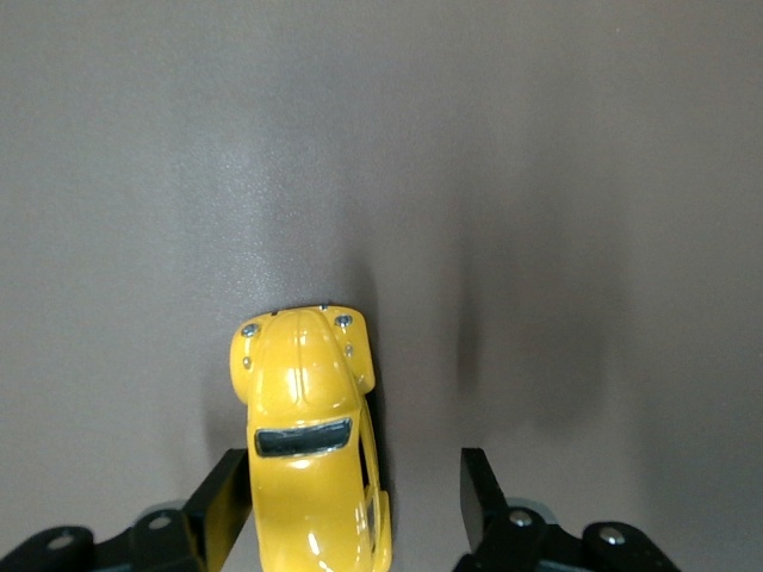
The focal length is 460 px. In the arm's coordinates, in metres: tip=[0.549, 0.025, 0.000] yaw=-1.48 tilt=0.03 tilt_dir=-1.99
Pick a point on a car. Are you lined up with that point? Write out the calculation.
Car: pixel (353, 511)
Going straight down, the gripper lands at: (356, 465)
Gap right in the picture ≈ 0.001 m
Gap up in the picture ≈ -0.003 m
Picture right, in the arm's axes = (cos(yaw), sin(yaw)) = (cos(-1.48), sin(-1.48)) = (0.091, -0.996)
Picture up, in the arm's axes = (-sin(yaw), cos(yaw)) = (0.996, 0.091)
Move = gap right × picture right + gap up × picture up = 0.001 × (0.091, -0.996) + (-0.003) × (0.996, 0.091) = (-0.003, -0.001) m
New position = tip + move = (0.549, 0.025) + (-0.003, -0.001) = (0.546, 0.024) m
Length of the move = √((-0.003)² + (-0.001)²) = 0.003 m
Lined up (within 0.02 m)? 0.003 < 0.02, so yes
